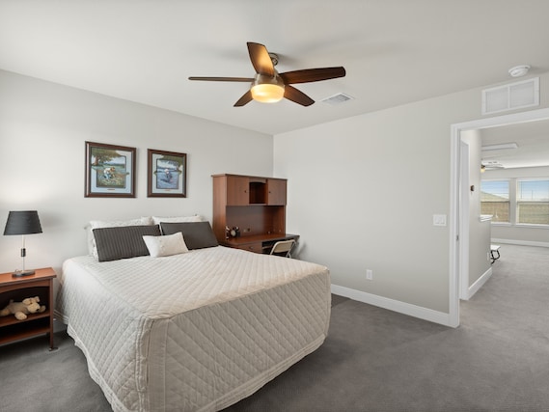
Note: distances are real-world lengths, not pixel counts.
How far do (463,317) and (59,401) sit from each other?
4017 millimetres

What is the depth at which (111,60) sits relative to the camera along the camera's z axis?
245cm

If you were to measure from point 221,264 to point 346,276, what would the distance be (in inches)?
85.8

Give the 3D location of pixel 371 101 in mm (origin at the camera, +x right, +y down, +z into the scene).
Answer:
(1162, -1244, 3472)

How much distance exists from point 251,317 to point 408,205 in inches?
100

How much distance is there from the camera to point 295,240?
4836mm

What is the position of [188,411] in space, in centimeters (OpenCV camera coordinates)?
(-49, 117, 163)

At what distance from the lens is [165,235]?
3309 millimetres

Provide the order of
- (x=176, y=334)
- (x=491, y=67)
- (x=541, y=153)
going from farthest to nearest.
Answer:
(x=541, y=153), (x=491, y=67), (x=176, y=334)

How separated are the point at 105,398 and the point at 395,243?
10.9ft

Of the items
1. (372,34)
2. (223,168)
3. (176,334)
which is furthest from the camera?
(223,168)

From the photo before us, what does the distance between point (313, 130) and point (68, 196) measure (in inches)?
134

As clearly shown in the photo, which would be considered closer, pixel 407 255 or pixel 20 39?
pixel 20 39

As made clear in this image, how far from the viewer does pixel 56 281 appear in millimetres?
2946

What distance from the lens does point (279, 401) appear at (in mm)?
1973

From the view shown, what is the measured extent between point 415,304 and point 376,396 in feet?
5.84

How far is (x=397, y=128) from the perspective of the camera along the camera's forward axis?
12.0 feet

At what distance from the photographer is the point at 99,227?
3.04 meters

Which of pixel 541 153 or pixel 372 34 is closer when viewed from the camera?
pixel 372 34

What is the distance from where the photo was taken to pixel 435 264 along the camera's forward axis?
3.36m

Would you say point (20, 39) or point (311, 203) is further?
point (311, 203)

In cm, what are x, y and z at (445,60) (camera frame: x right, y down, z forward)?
(143, -122, 245)

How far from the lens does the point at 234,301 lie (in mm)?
1895
